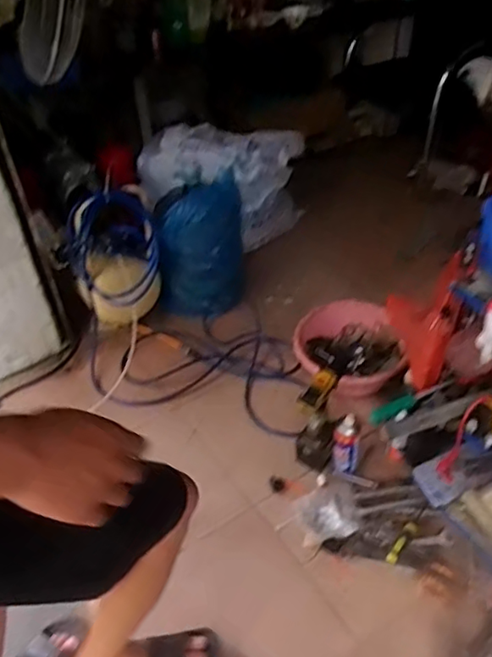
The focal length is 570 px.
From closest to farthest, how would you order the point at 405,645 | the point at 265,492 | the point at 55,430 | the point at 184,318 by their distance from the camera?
1. the point at 55,430
2. the point at 405,645
3. the point at 265,492
4. the point at 184,318

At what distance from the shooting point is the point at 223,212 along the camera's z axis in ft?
5.45

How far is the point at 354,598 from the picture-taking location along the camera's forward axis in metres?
1.18

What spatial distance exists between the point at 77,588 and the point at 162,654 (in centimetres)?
40.3

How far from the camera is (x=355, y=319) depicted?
67.66 inches

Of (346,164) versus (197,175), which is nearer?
(197,175)

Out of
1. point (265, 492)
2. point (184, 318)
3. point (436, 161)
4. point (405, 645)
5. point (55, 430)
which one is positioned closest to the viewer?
point (55, 430)

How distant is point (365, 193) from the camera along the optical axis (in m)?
2.24

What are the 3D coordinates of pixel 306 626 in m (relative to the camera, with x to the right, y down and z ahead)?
(0.124, 0.612, 1.152)

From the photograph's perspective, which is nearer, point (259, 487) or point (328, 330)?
point (259, 487)

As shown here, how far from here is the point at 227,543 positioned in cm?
129.9

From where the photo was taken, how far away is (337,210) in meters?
2.17

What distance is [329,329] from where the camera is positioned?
170.5 centimetres

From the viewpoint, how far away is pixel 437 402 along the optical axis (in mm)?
1128

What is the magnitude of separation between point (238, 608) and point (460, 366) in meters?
0.70

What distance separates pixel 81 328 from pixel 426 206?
1410 mm

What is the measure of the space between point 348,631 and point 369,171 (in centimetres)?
178.2

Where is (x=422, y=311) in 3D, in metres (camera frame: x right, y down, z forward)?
(0.334, -0.032, 1.078)

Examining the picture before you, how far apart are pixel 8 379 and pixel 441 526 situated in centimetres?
127.6

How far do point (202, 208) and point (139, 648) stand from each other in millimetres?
1099

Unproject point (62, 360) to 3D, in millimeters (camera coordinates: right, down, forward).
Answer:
(-566, 101, 1791)

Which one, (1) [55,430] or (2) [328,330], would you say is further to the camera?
(2) [328,330]

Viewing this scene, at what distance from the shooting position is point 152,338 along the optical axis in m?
1.75
